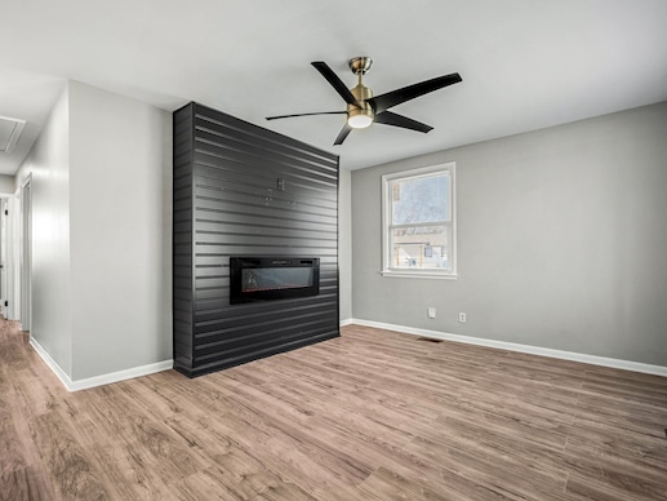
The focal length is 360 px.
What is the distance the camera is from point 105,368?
9.66ft

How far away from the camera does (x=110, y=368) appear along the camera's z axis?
2.98m

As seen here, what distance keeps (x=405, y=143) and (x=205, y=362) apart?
3.46m

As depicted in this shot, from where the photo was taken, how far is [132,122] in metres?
3.20

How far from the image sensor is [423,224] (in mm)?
5114

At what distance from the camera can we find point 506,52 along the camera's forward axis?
2.63 metres

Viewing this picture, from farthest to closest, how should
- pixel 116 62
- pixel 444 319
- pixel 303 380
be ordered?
pixel 444 319 > pixel 303 380 > pixel 116 62

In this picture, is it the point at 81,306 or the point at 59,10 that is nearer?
the point at 59,10

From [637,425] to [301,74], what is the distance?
3.42 metres

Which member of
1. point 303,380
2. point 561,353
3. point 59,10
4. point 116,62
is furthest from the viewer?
point 561,353

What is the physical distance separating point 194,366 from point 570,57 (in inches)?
154

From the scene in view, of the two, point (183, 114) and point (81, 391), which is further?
point (183, 114)

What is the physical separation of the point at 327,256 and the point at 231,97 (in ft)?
7.75

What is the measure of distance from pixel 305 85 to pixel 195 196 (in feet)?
4.60

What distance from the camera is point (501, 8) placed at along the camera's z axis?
2.17m

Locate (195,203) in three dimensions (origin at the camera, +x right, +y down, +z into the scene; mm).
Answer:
(-1306, -439, 3261)

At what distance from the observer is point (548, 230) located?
4.14 metres

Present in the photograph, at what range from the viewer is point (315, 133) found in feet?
13.9

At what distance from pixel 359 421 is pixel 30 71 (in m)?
3.62

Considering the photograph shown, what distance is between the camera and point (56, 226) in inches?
124

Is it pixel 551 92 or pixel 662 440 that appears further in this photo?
pixel 551 92

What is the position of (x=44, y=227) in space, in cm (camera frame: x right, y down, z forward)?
(-304, -23, 354)

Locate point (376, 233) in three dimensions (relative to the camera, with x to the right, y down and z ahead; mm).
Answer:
(643, -265, 5620)
